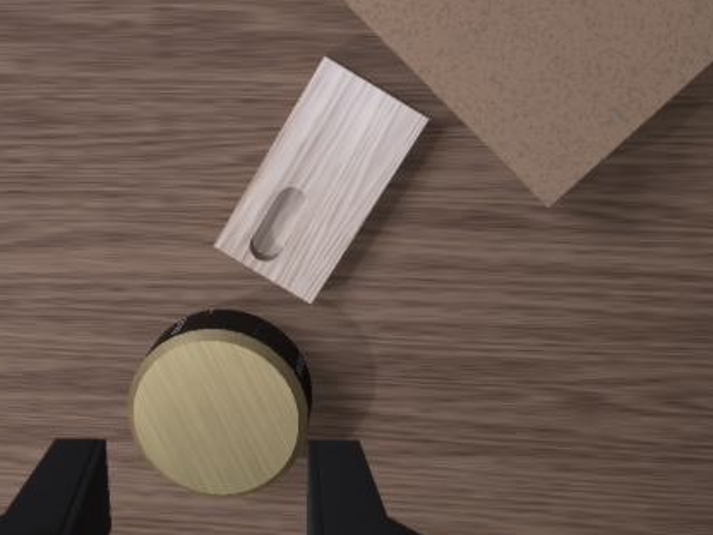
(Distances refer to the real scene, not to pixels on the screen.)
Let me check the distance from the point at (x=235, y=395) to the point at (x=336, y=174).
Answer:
110 millimeters
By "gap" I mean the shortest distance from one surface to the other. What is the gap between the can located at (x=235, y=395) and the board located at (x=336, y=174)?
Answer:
22 millimeters
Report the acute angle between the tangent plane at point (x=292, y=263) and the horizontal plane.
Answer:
0 degrees
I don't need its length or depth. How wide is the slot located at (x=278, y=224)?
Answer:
15 millimeters
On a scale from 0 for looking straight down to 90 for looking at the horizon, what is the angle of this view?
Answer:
17 degrees
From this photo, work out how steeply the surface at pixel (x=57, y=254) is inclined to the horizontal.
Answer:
0 degrees
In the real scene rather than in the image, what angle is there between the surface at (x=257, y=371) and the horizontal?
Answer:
0 degrees
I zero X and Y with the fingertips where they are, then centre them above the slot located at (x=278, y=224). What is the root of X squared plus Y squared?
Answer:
27 millimeters
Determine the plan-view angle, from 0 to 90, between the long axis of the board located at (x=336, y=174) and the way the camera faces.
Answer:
28 degrees
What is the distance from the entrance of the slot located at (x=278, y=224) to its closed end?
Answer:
10 millimeters
